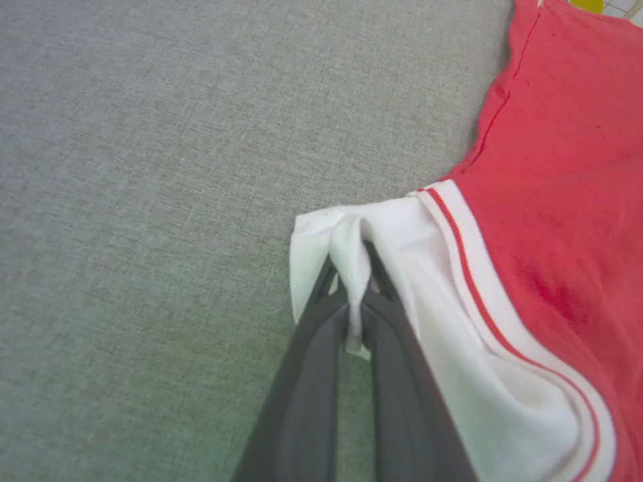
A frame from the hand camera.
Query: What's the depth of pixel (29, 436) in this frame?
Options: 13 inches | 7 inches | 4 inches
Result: 4 inches
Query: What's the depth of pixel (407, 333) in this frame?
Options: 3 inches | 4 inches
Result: 3 inches
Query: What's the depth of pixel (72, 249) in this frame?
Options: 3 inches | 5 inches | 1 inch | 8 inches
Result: 5 inches
